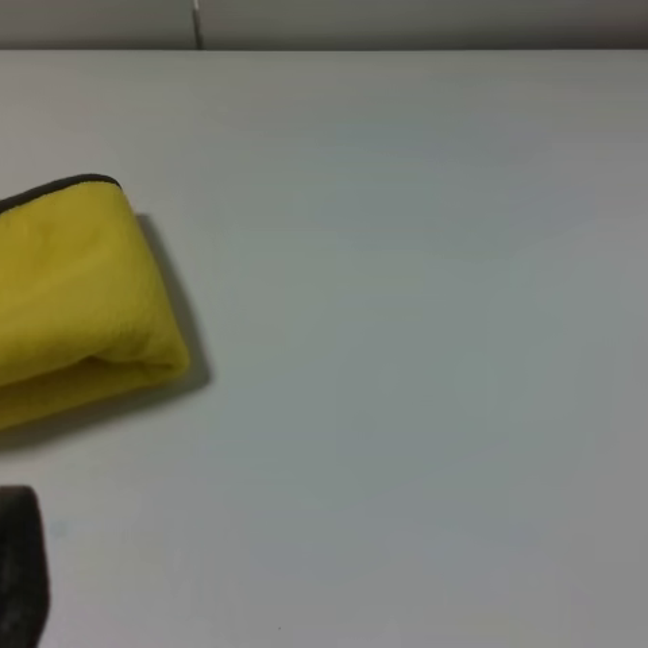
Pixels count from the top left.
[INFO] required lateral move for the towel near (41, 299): Left.
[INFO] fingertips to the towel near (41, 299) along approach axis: 30.8 centimeters.
